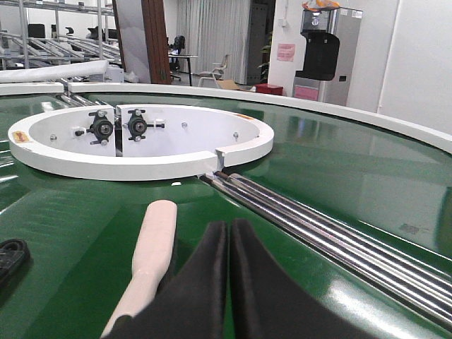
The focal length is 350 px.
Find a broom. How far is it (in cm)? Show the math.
Pixel: (151, 247)
Edges: (131, 267), (162, 278)
Apparent span = sqrt((162 - 131)^2 + (278 - 267)^2) = 33 px
True span ≈ 3.1 cm
Distance from the camera = focal length * true span / apparent span = 350 * 3.1 / 33 = 32.9 cm
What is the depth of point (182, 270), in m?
0.083
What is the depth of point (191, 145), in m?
1.151
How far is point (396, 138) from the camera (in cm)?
109.4
